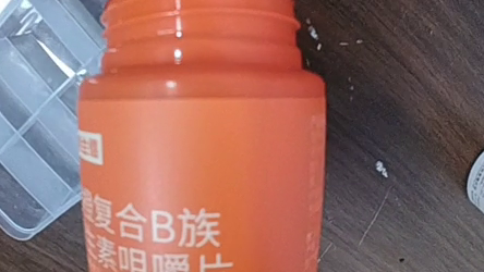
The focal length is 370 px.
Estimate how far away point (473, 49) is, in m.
0.116
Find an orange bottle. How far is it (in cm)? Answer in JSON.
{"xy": [203, 111], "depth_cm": 5.3}
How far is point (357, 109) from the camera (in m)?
0.126
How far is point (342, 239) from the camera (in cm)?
14.6
